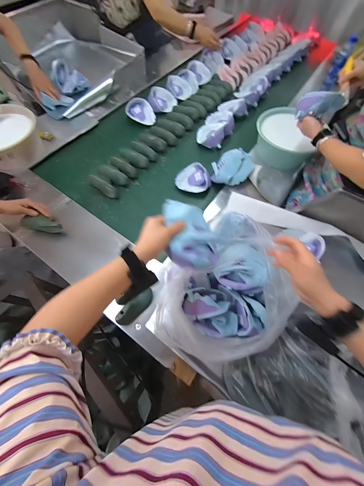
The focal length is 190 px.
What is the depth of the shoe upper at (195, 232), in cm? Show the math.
Endpoints: (189, 204), (189, 267)
True span ≈ 13.3 cm
Span in the image = 267 - 204 = 63 px
Depth = focal length × true span / span in the image = 190 × 13.3 / 63 = 40.1 cm
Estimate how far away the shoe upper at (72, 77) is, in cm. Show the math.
Endpoints: (52, 61), (82, 91)
True span ≈ 23.1 cm
Span in the image = √((82 - 52)² + (91 - 61)²) = 42 px
Depth = focal length × true span / span in the image = 190 × 23.1 / 42 = 104.5 cm
